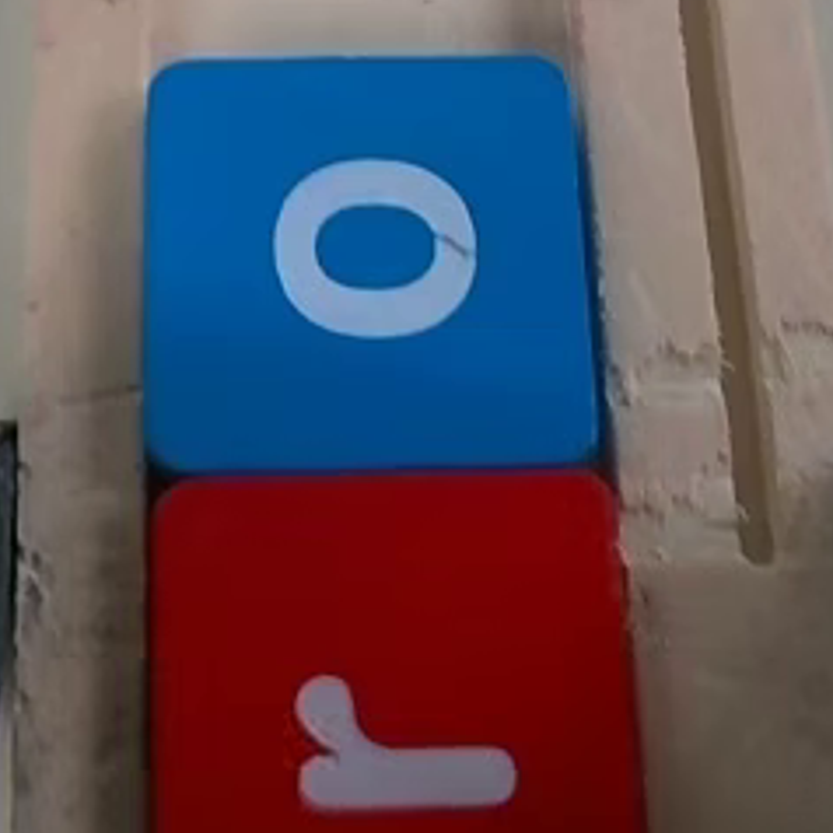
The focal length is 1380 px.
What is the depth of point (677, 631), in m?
0.095
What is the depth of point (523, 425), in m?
0.093
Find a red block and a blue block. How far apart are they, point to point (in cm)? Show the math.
Red block: at (397, 754), depth ≈ 8.8 cm
Blue block: at (365, 222), depth ≈ 9.7 cm
Offset across the image ≈ 3.5 cm
Depth offset = 9.7 − 8.8 = 0.9 cm
Total distance = √(offset across the image² + depth offset²) = √(3.5² + 0.9²) = 3.6 cm
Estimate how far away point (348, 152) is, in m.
0.099
